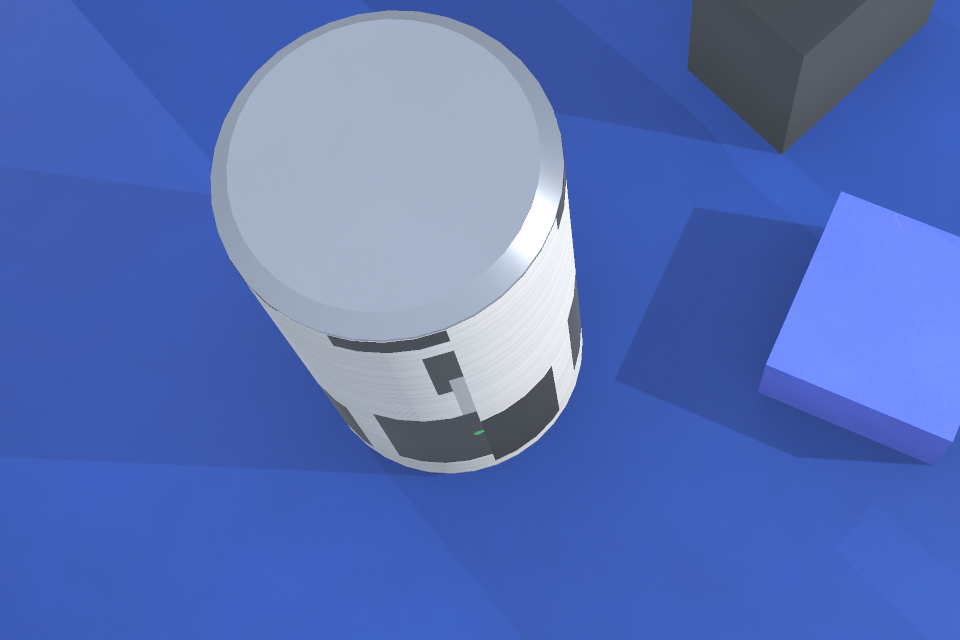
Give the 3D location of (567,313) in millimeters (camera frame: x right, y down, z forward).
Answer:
(19, -1, 337)

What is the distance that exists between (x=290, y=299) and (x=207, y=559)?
0.432ft

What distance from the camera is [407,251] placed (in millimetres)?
280

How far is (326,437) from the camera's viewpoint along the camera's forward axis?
1.305 feet

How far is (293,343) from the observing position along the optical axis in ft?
1.024

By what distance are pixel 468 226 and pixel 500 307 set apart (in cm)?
1.6

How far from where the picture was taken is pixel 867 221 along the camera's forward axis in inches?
14.79

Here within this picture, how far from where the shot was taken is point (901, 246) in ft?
1.224

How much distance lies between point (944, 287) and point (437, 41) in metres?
0.147

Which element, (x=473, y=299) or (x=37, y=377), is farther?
(x=37, y=377)

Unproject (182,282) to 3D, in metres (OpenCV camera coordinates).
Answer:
(-0.079, -0.010, 0.414)

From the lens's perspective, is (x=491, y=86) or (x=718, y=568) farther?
(x=718, y=568)

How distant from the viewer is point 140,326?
412 millimetres

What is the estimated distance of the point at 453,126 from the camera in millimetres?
287

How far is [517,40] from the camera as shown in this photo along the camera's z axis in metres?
0.427

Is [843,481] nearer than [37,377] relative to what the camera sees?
Yes

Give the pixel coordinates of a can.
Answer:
(409, 233)

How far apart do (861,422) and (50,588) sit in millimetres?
204
